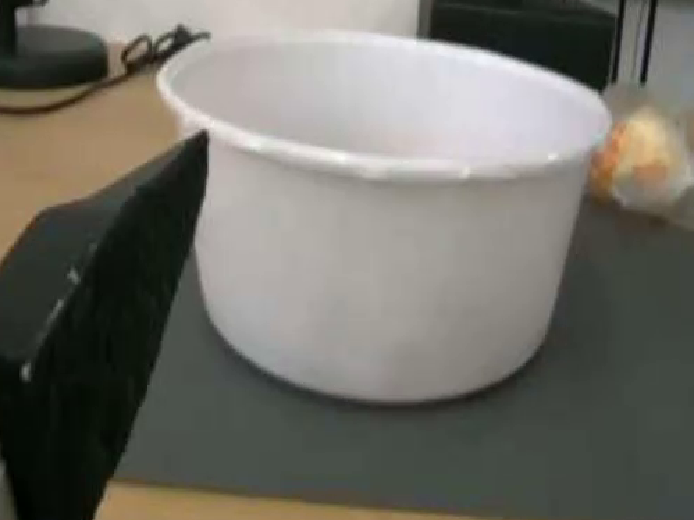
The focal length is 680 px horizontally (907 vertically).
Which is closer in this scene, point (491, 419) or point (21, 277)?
point (21, 277)

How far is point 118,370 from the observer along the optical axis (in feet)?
0.34

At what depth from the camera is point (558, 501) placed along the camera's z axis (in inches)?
10.34

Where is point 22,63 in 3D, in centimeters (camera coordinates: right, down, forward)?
(-30.3, -14.1, 65.5)

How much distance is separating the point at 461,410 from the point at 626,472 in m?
0.07

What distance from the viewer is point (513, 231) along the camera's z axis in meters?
0.27

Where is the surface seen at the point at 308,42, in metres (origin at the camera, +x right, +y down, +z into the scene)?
(-0.024, -0.106, 0.431)

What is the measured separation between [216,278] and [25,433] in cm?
23.1

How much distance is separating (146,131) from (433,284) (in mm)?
389

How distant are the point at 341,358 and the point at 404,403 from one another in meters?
0.04

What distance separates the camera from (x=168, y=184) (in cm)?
11.9

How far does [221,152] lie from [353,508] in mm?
115

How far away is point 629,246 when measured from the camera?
1.472 ft

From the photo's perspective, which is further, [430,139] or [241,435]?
[430,139]

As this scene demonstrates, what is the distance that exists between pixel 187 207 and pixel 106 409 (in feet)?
0.12

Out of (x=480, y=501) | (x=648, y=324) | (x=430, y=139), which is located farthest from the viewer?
(x=430, y=139)

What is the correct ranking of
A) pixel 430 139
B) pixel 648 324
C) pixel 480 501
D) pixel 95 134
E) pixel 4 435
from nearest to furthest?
pixel 4 435 < pixel 480 501 < pixel 648 324 < pixel 430 139 < pixel 95 134

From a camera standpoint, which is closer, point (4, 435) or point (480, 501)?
point (4, 435)

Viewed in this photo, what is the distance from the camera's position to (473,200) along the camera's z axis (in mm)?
255

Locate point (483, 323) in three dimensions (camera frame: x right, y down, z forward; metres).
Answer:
(0.059, 0.020, 0.288)

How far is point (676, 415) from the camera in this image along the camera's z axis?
305mm

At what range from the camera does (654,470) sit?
0.28 m

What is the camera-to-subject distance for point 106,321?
9.9cm
